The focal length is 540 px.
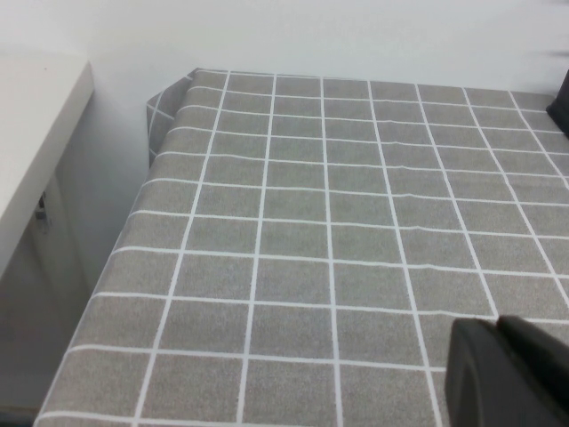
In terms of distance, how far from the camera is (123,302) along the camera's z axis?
0.306 metres

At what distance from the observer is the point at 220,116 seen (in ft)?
1.588

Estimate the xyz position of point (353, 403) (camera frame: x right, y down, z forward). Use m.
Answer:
(0.036, 0.091, 0.267)

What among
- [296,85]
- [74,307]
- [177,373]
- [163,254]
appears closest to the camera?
[177,373]

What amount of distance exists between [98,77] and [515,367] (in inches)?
21.24

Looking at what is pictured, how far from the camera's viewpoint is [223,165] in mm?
425

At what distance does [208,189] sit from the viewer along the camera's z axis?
1.309 ft

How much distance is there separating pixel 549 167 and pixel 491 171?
5.3 cm

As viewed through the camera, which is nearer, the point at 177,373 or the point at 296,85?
the point at 177,373

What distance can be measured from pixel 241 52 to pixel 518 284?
13.40 inches

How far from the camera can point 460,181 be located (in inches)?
16.79

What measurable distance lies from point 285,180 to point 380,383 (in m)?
0.186

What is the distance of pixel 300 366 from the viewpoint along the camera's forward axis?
281 mm

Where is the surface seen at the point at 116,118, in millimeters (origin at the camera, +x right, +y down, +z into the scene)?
(-178, -110, 580)

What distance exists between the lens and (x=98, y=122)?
58.2 cm

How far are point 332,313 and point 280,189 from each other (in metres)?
0.126

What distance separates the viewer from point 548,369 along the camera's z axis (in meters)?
0.089

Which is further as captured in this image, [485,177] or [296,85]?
[296,85]

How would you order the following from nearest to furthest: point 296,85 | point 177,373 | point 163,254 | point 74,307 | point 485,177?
point 177,373 < point 163,254 < point 485,177 < point 296,85 < point 74,307

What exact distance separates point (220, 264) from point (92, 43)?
1.021ft

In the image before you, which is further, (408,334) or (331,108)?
(331,108)

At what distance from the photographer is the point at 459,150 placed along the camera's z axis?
0.463 metres

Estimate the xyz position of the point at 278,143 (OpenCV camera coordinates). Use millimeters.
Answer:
(-2, -65, 454)
